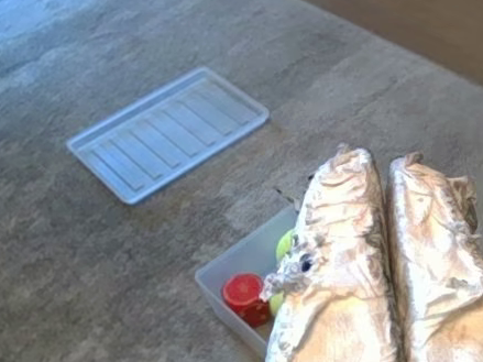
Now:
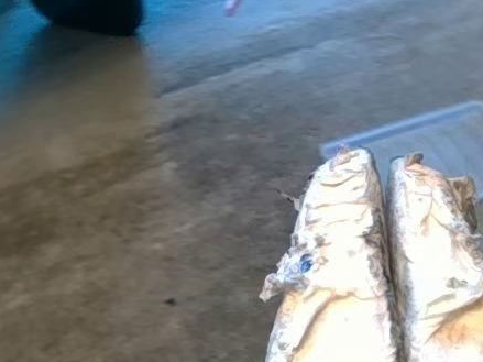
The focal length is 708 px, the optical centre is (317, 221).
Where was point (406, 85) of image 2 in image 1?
[135, 71]
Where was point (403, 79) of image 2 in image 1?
[131, 67]
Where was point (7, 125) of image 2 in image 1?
out of view
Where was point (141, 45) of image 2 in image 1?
out of view
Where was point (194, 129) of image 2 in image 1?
out of view
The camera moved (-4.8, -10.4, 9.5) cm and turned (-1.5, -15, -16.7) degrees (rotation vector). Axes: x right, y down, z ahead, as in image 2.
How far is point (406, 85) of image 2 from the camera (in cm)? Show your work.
In image 1: (135, 71)
Lens distortion: small
Corrected for the turn = (135, 71) rotated by (1.5, 15, 16.7) degrees = (373, 37)
Shift in y = 37 - 85 = -48 px
Pixels from centre = 37 - 221 = -184 px
Depth = (focal length * move down - pixels from centre * move ahead) / shift = (708 * (-10.4) - (-184) * 9.5) / (-48) = (-7363.2 - (-1748)) / (-48) = -5615.2 / (-48) = 117.0 cm
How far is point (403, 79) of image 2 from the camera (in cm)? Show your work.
In image 1: (131, 67)
Lens distortion: small
Corrected for the turn = (131, 67) rotated by (1.5, 15, 16.7) degrees = (371, 32)
Shift in y = 32 - 79 = -47 px
Pixels from centre = 32 - 221 = -189 px
Depth = (focal length * move down - pixels from centre * move ahead) / shift = (708 * (-10.4) - (-189) * 9.5) / (-47) = (-7363.2 - (-1795.5)) / (-47) = -5567.7 / (-47) = 118.5 cm
